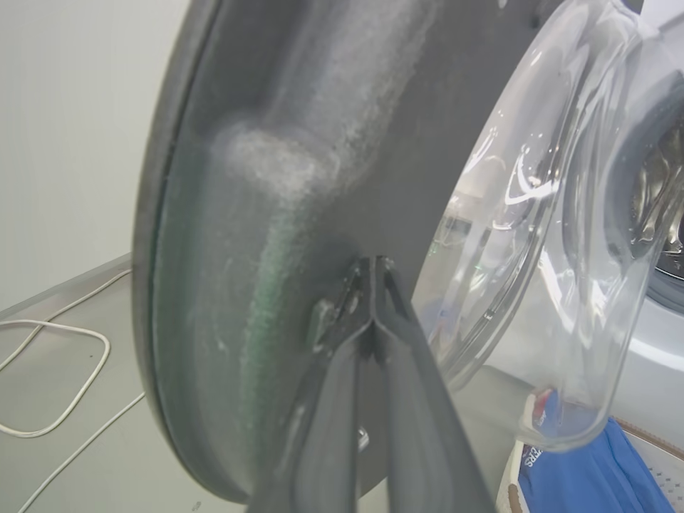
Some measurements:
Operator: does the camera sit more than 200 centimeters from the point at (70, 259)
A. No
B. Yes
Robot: A.
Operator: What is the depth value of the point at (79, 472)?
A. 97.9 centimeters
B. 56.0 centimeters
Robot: B.
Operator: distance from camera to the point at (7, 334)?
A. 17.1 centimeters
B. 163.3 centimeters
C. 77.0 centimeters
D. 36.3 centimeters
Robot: C.
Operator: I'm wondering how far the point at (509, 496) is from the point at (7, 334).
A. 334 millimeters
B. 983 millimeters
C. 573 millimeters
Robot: B.
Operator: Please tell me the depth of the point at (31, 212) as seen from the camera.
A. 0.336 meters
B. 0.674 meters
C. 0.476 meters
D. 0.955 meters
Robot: B.
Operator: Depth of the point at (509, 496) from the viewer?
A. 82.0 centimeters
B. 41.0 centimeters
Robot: B.
